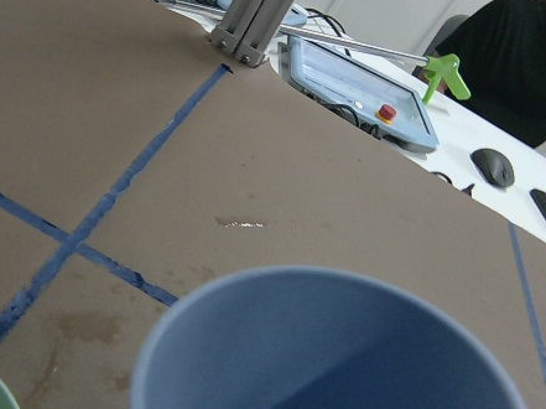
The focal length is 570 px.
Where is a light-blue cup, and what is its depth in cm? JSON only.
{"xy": [292, 368], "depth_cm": 18.1}
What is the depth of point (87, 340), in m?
0.313
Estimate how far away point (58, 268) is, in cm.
34.1
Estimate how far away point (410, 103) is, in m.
1.098
